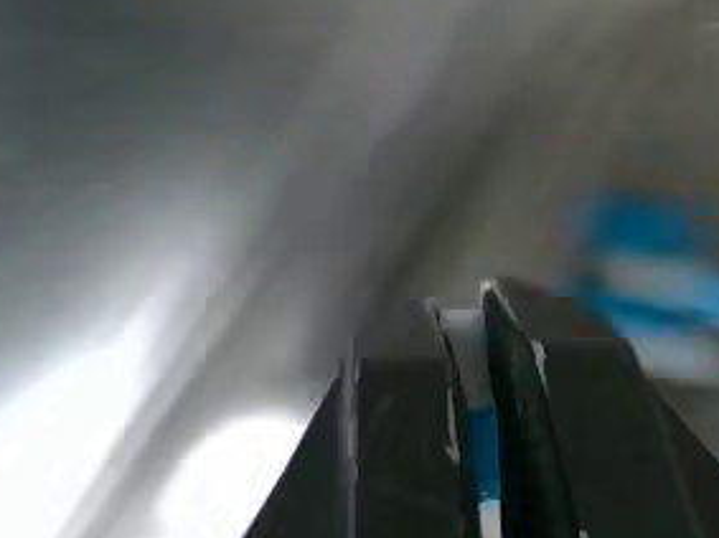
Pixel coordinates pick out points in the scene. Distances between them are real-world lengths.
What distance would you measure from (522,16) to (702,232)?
4.4 centimetres

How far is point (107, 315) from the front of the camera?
6.03 inches

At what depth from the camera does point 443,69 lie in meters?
0.145

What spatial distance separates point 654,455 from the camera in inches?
2.65

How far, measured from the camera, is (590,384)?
7.3 centimetres

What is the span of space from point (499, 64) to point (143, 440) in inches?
2.95

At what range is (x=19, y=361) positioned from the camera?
15.2 cm

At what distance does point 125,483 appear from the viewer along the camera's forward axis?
14.5cm

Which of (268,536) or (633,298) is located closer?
(268,536)

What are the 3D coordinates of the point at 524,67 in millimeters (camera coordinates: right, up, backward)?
(23, 28, -138)

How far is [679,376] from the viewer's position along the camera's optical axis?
5.96 inches

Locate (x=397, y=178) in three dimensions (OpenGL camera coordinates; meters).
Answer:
(0.005, 0.013, -0.140)

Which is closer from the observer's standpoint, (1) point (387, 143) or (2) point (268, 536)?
(2) point (268, 536)

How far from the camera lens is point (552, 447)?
6.9cm

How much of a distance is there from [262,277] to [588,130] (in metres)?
0.052

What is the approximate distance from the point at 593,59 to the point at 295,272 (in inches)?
2.05

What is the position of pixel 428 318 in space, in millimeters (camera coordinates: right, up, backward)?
(6, -4, -85)

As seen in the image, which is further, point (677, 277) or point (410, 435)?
point (677, 277)

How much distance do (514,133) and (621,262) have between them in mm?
29

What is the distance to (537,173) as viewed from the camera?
5.55 inches

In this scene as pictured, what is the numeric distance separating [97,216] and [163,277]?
0.014 m
